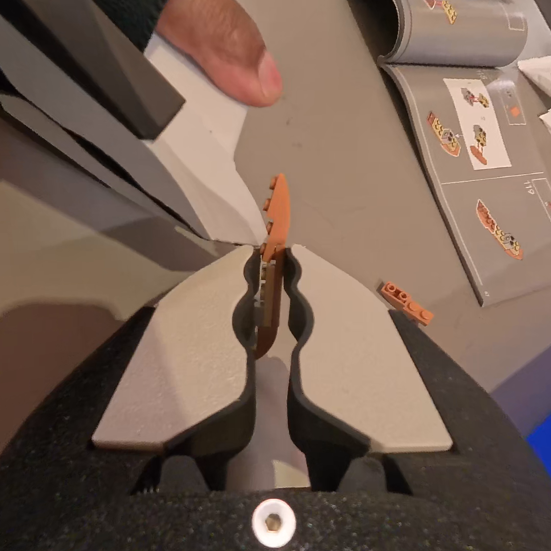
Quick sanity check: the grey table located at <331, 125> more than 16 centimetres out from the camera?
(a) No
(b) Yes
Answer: (b)
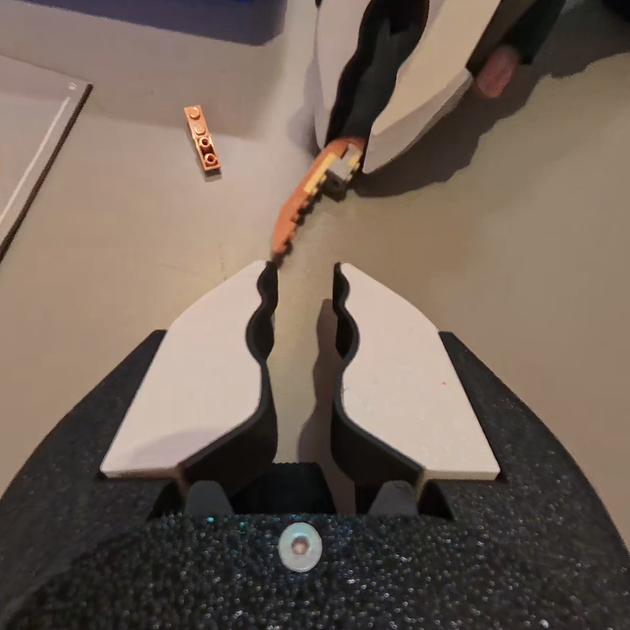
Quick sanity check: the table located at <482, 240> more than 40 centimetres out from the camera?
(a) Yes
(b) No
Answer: (b)
